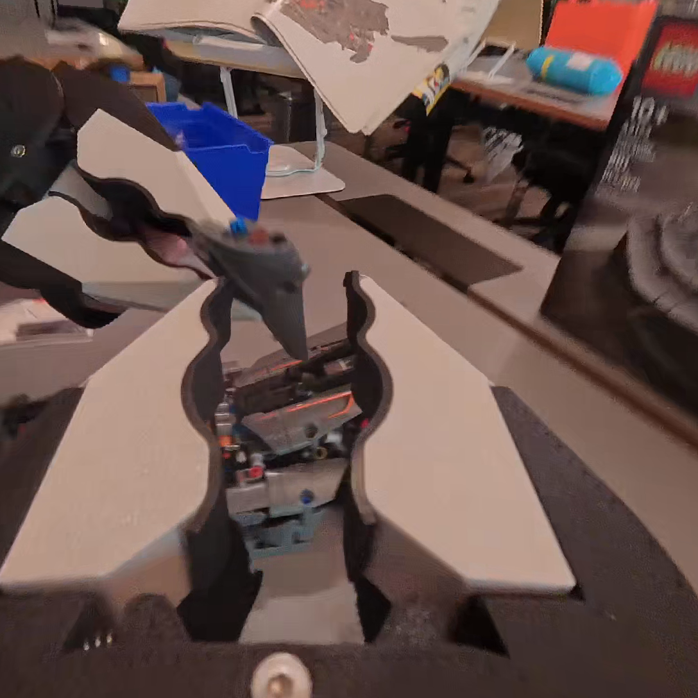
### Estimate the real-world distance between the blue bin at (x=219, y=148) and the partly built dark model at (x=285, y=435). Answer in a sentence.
I get 388 millimeters.

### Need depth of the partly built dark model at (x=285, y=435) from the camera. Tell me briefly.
Approximately 279 millimeters.

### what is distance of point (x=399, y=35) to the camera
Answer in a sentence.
The depth is 648 millimeters.

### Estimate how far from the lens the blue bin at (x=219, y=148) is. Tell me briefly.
Looks like 541 millimeters.

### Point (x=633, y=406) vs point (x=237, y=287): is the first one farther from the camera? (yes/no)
Yes.

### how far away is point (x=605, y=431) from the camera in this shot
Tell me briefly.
422 millimeters from the camera.

